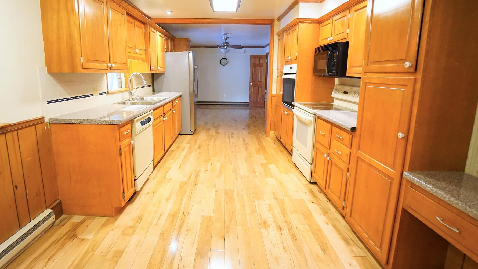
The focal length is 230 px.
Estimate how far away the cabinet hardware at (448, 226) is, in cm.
108.7
